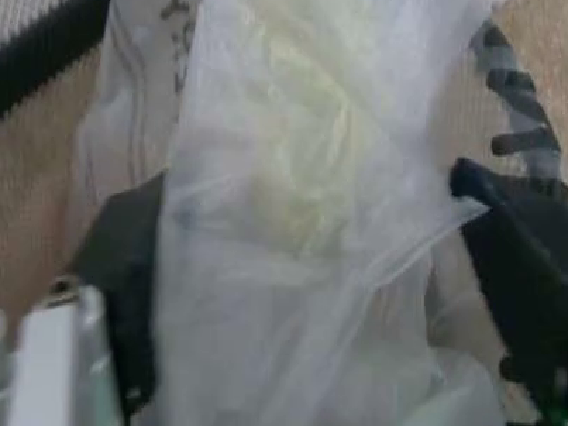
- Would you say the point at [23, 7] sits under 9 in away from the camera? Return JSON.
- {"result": false}
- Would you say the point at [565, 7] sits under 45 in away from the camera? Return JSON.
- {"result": true}
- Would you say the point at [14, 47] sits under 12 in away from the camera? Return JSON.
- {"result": false}
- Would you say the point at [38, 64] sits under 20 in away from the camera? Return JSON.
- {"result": true}
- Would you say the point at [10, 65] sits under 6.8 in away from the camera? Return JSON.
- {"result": false}
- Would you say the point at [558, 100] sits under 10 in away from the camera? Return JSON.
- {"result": false}
